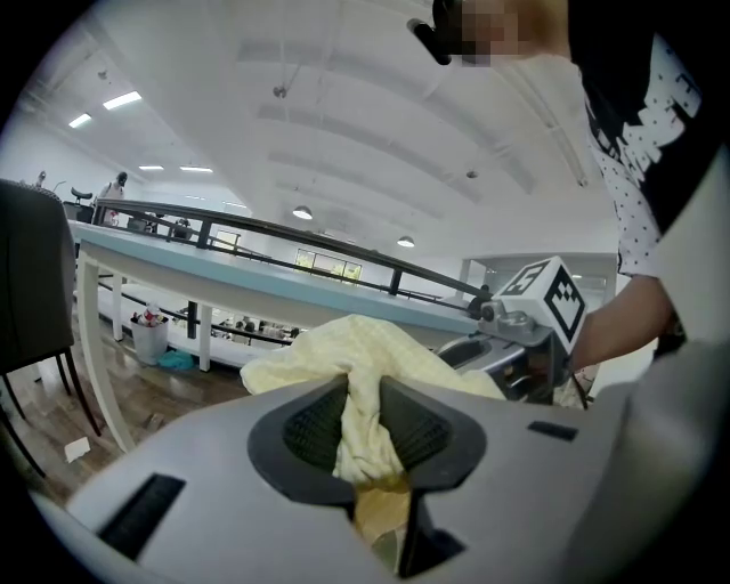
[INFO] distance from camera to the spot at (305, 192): 535 centimeters
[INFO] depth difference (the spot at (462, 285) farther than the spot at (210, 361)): 65 centimeters
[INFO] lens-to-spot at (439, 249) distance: 537 centimeters
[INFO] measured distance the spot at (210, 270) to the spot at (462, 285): 179 centimeters
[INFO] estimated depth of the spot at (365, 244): 771 centimeters
